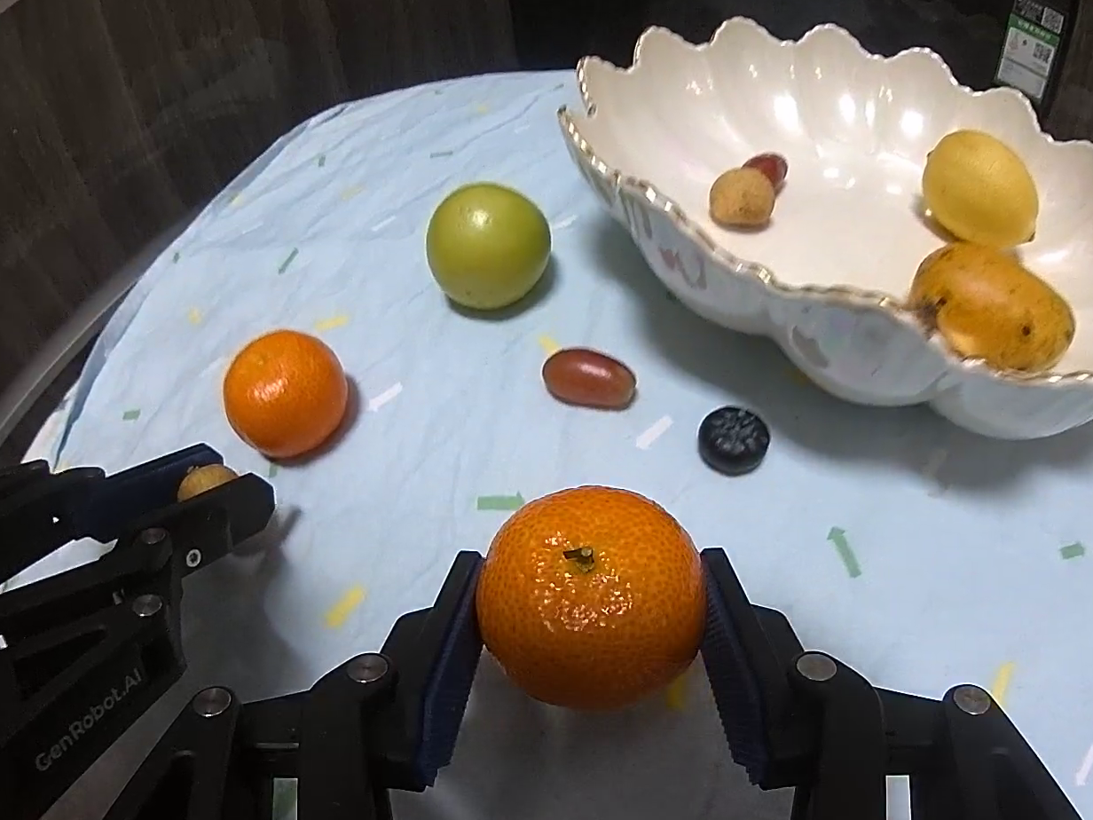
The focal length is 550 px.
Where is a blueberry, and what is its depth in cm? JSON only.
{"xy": [731, 435], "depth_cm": 15.9}
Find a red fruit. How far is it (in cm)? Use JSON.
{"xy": [766, 162], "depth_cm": 22.6}
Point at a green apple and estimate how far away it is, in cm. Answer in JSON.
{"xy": [490, 242], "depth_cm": 18.4}
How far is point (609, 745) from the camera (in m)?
0.118
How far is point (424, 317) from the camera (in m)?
0.212
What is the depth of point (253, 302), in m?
0.228
